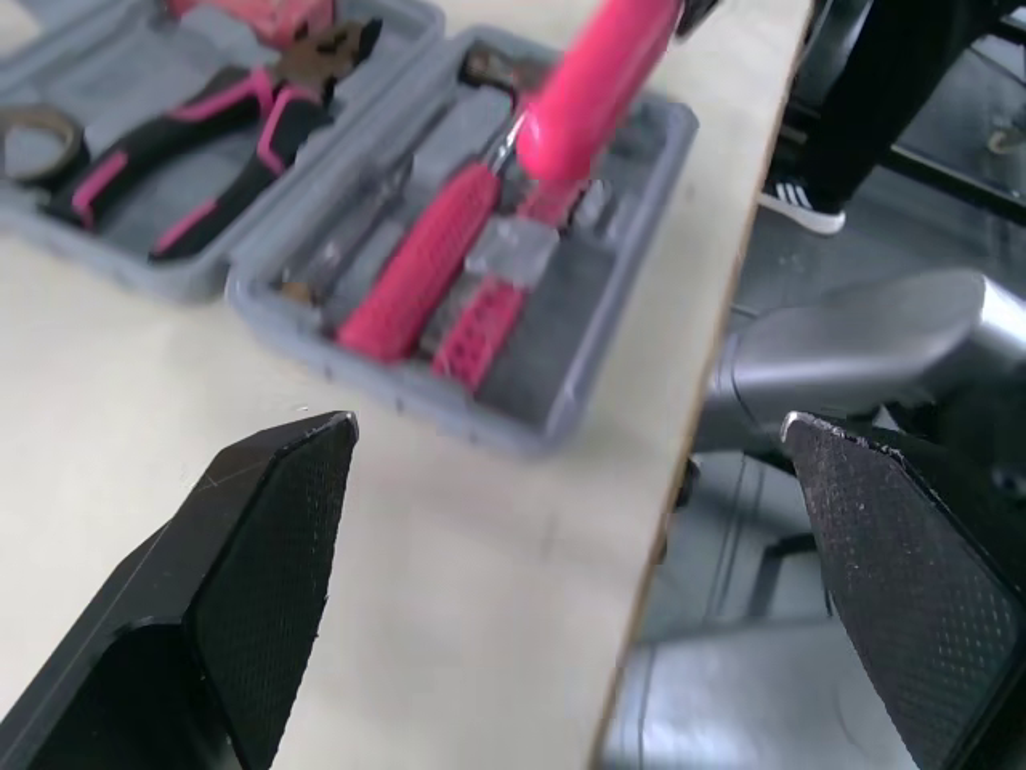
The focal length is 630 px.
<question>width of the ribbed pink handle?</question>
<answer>Roughly 2.3 cm</answer>
